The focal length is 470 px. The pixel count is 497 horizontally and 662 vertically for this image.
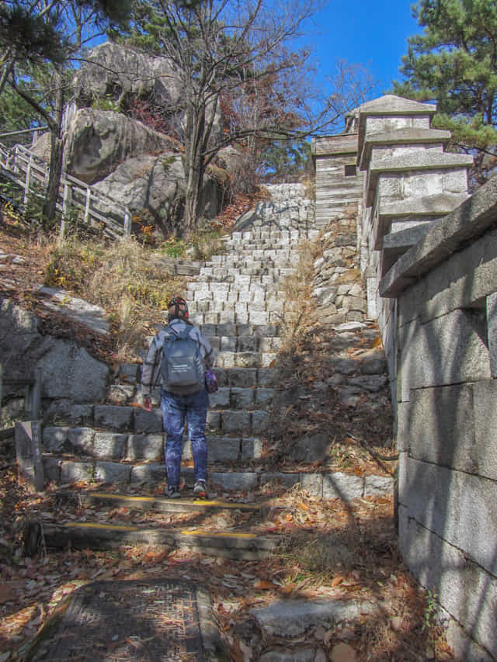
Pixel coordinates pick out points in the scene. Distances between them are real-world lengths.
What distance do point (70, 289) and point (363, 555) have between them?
590cm

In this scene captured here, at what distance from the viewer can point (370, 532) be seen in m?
3.33

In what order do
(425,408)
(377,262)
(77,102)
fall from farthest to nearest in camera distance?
(77,102) > (377,262) > (425,408)

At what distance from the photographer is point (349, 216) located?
8.89 meters

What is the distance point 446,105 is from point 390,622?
1541 cm

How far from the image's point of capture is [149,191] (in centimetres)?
1366

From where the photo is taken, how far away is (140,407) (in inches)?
212

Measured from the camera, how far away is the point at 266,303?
299 inches

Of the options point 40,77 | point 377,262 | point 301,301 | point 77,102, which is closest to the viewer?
point 377,262

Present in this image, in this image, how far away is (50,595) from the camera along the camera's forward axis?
9.14ft

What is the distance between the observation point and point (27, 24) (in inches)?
162

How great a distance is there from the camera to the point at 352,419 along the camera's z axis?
456cm

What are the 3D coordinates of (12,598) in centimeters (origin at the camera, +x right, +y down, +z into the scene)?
(-140, 159, 277)

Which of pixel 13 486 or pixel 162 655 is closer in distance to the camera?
pixel 162 655

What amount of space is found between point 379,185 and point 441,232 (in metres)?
1.49

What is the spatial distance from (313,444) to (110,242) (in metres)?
7.43

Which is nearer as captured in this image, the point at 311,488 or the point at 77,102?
the point at 311,488

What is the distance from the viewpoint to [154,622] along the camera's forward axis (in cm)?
218

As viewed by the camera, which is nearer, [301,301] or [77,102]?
[301,301]

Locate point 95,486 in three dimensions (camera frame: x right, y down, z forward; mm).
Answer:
(-1421, 1447, 4328)

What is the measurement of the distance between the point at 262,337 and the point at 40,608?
4.43 m

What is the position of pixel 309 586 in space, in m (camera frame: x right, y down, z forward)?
(0.37, 1.54, 2.82)

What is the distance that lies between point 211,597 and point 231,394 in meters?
3.06
